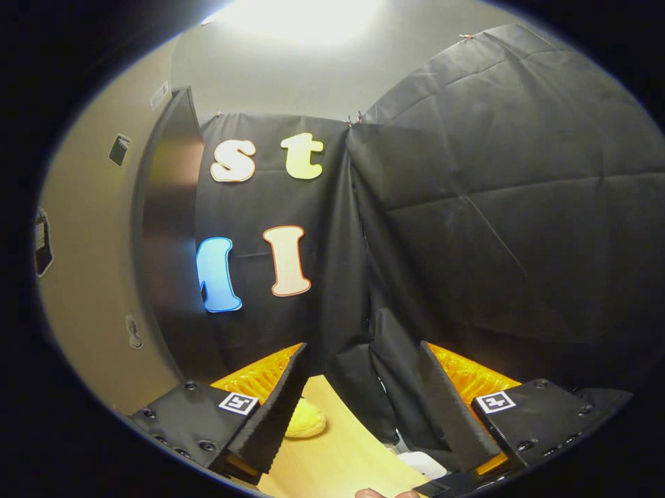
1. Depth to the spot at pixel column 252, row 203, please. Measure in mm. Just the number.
566
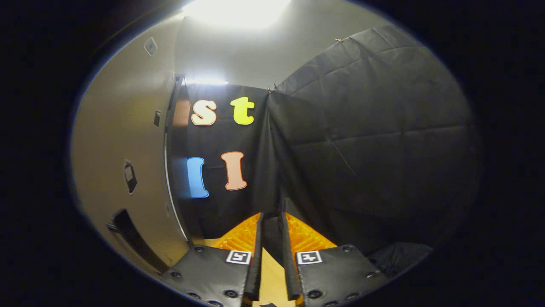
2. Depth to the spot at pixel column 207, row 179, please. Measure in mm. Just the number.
570
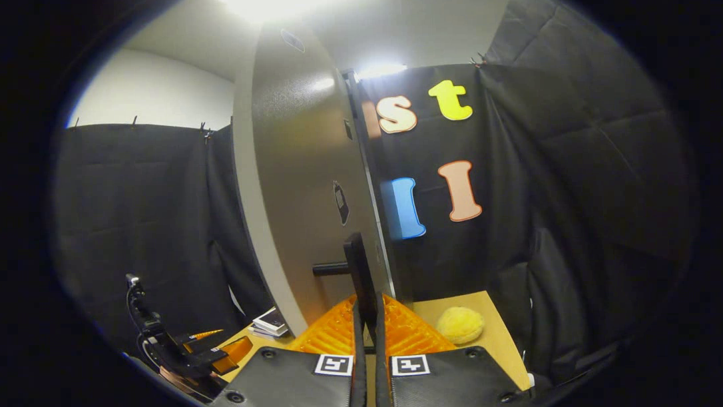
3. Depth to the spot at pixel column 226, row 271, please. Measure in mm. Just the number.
933
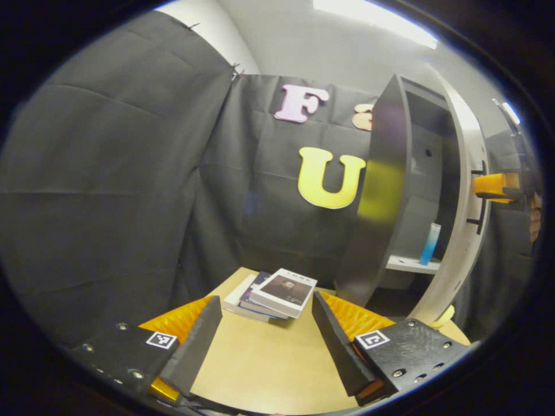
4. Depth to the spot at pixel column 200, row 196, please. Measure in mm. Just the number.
890
